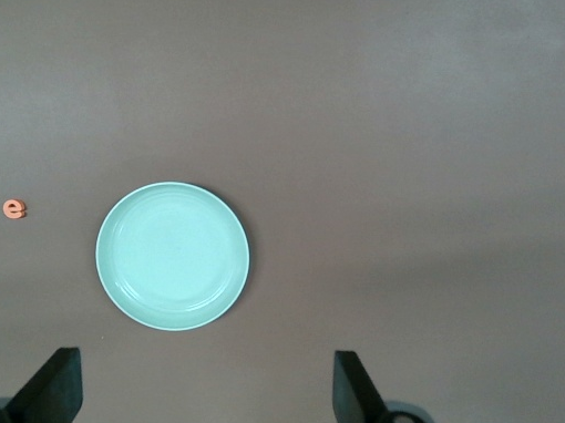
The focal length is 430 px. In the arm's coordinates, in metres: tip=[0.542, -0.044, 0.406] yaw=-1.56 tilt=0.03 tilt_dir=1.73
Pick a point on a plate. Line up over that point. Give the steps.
Plate: pixel (172, 241)
Spot straight below the gripper: (237, 212)
Error right in the image: about -0.087 m
Error up in the image: about -0.038 m
Image right, in the arm's axes = (cos(yaw), sin(yaw)) = (cos(-1.56), sin(-1.56)) = (0.011, -1.000)
Image up, in the arm's axes = (-sin(yaw), cos(yaw)) = (1.000, 0.011)
Move = error right * image right + error up * image up = -0.087 * (0.011, -1.000) + (-0.038) * (1.000, 0.011) = (-0.039, 0.087) m
Target = tip + move = (0.542, -0.044) + (-0.039, 0.087) = (0.503, 0.043) m
Length of the move = sqrt((-0.039)^2 + 0.087^2) = 0.095 m
Lined up before the move (within 0.02 m)? 0.095 >= 0.02, so no
